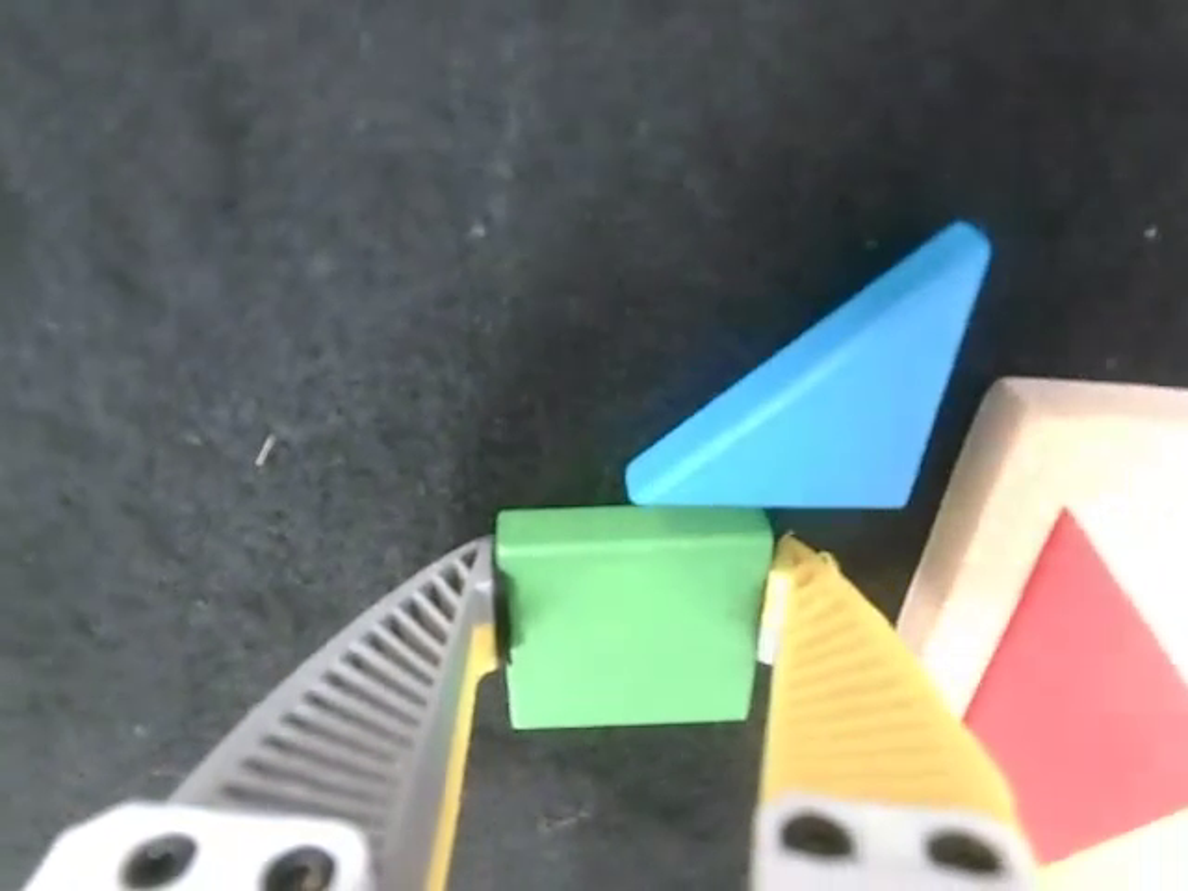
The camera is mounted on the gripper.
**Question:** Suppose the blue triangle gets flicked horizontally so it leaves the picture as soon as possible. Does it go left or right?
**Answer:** Right

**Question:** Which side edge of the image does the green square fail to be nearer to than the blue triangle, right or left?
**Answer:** Right

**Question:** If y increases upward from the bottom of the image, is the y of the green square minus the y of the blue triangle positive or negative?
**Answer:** Negative

